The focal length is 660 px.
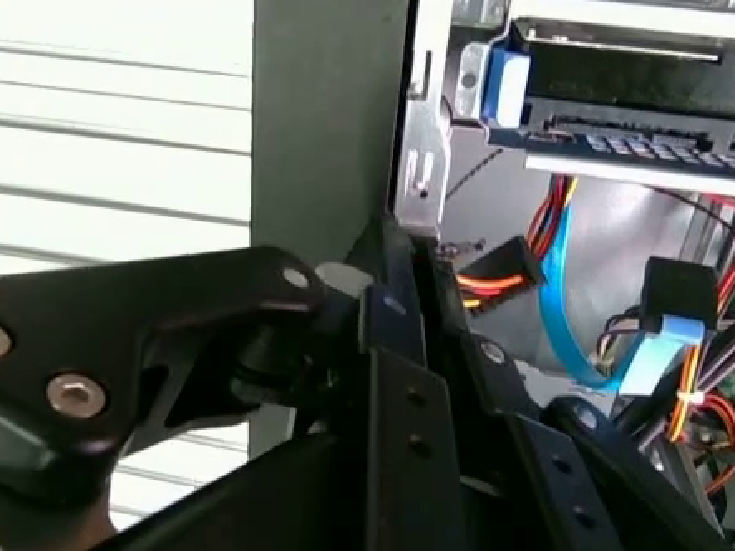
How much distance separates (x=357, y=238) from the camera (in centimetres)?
16.5

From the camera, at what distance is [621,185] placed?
324mm

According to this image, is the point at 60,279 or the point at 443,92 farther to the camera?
the point at 443,92

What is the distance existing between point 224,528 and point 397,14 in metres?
0.116

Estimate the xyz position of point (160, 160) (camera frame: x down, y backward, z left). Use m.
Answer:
(-0.063, -0.362, 0.114)

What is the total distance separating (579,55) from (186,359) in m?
0.122

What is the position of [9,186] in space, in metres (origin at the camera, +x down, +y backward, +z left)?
(-0.052, -0.381, 0.211)

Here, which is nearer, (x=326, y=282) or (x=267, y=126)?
(x=326, y=282)

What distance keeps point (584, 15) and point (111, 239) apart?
0.309 metres

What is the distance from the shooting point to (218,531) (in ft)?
0.226

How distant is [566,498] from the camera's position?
0.083 meters

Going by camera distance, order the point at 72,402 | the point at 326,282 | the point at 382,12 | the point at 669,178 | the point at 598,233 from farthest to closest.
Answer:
the point at 598,233 → the point at 669,178 → the point at 382,12 → the point at 326,282 → the point at 72,402

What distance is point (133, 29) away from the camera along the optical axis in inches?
13.20

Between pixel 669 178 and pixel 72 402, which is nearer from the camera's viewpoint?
pixel 72 402

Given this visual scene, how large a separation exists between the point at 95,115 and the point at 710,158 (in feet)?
1.003

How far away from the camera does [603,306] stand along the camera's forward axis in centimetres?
35.1

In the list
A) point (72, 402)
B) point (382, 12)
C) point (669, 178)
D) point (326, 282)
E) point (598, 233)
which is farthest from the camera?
point (598, 233)

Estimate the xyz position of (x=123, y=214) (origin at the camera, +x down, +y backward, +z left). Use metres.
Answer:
(-0.035, -0.379, 0.142)

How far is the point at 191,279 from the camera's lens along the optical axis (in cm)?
9.7

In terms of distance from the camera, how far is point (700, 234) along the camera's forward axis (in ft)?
1.070

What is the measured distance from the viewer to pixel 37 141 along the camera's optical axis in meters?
0.368

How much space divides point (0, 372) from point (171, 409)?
0.107 feet
